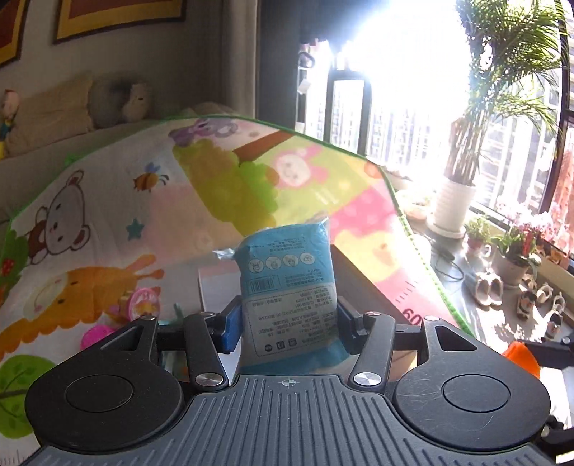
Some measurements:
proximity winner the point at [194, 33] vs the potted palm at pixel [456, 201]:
The point at [194, 33].
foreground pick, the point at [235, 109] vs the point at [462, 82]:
The point at [235, 109].
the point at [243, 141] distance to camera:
53.1 centimeters.
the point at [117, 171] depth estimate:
50.1 centimeters.
